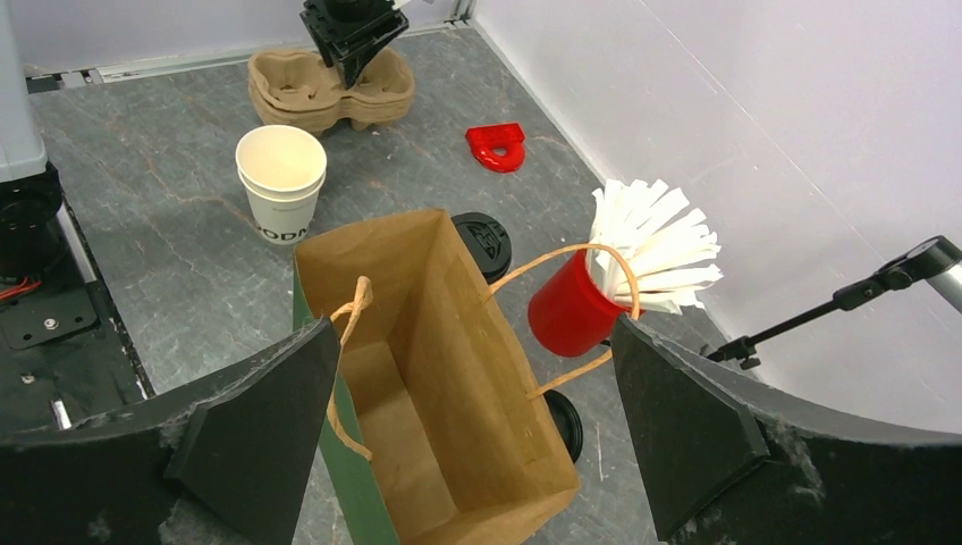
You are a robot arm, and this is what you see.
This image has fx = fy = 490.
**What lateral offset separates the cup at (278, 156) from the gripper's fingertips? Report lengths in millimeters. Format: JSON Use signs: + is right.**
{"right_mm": -211}

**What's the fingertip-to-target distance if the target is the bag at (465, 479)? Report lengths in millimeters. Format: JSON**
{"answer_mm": 364}

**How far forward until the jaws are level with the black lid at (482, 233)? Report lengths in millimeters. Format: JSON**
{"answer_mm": 306}

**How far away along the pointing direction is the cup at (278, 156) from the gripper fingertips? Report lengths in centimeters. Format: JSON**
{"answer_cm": 34.4}

